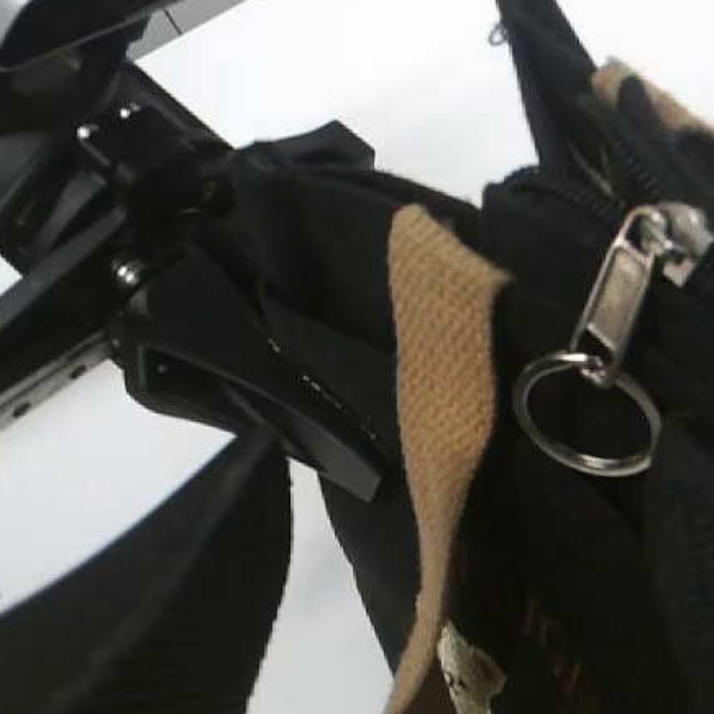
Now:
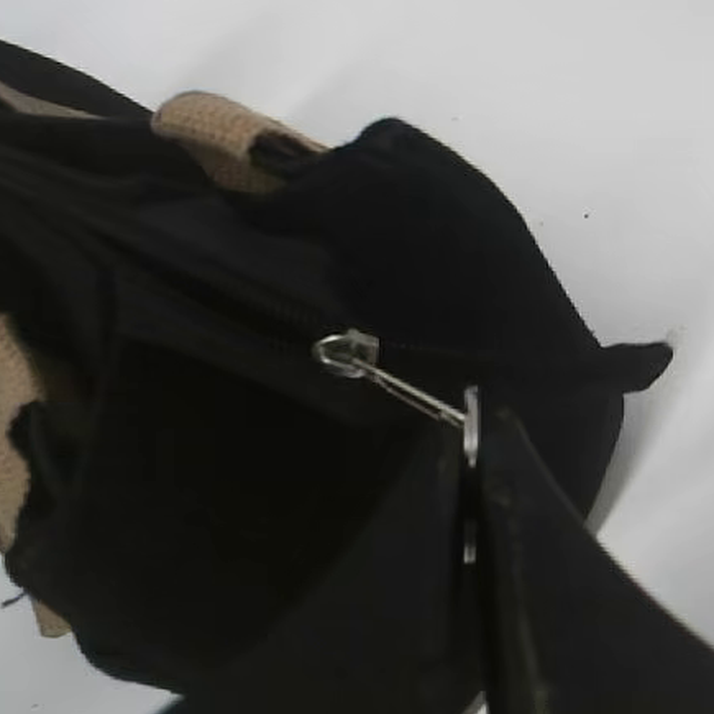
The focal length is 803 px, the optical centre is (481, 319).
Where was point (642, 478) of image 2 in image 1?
out of view
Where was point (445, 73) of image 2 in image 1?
out of view
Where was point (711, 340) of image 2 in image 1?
out of view
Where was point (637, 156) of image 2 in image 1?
out of view
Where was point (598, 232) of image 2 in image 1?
out of view
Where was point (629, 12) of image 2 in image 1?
out of view
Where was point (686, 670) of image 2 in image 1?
on the gripper
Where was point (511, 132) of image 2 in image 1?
out of view
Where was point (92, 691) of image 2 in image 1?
out of view
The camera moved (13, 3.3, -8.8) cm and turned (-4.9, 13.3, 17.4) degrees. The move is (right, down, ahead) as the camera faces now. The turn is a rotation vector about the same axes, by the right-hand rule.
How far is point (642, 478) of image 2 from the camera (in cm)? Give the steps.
Match in image 1: out of view, so can't triangulate
Depth by eye ≈ 29.9 cm
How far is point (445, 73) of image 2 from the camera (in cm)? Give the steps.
Match in image 1: out of view, so can't triangulate
Depth by eye ≈ 40.2 cm
